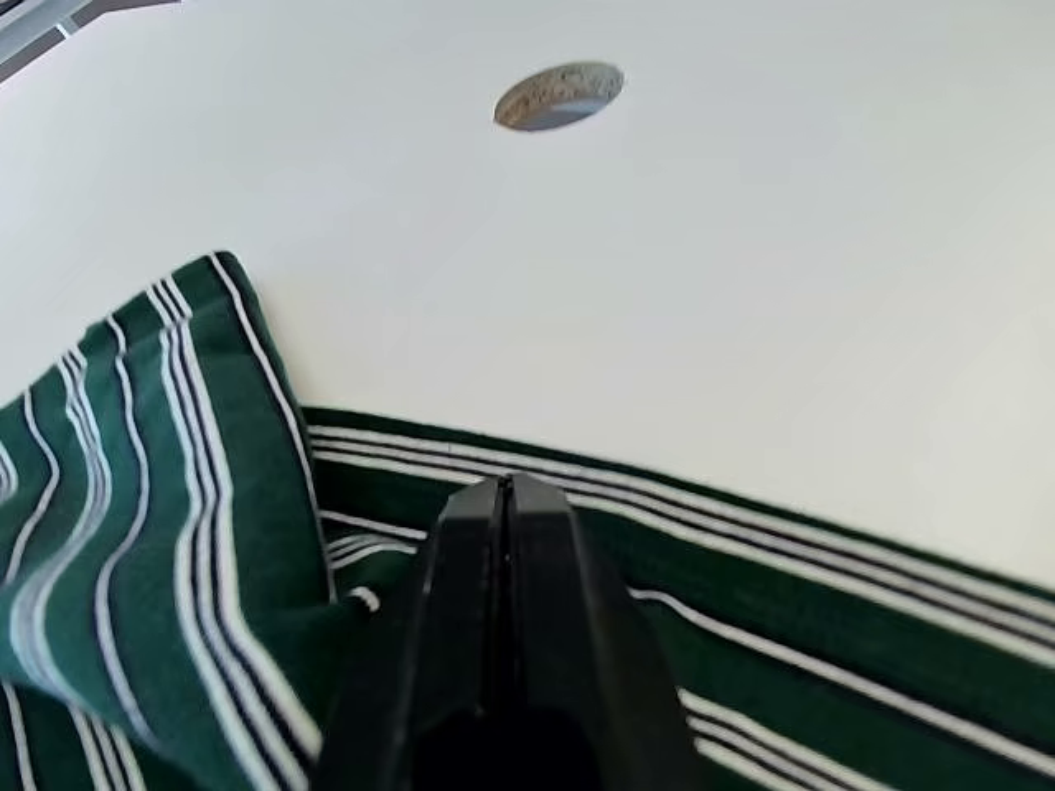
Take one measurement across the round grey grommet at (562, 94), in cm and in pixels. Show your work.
Physical size ≈ 5.7 cm
Edge pixels: (493, 118), (624, 74)
Size in the image = √((624 - 493)² + (118 - 74)²) = 138 px
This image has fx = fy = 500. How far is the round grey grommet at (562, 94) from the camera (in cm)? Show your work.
Depth = focal length · physical size / size in the image = 500 · 5.7 / 138 = 20.7 cm
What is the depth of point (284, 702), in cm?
7.5
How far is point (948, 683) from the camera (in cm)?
7.3
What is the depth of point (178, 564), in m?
0.092
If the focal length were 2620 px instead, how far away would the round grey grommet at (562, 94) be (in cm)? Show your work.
Depth = focal length · physical size / size in the image = 2620 · 5.7 / 138 = 108.2 cm
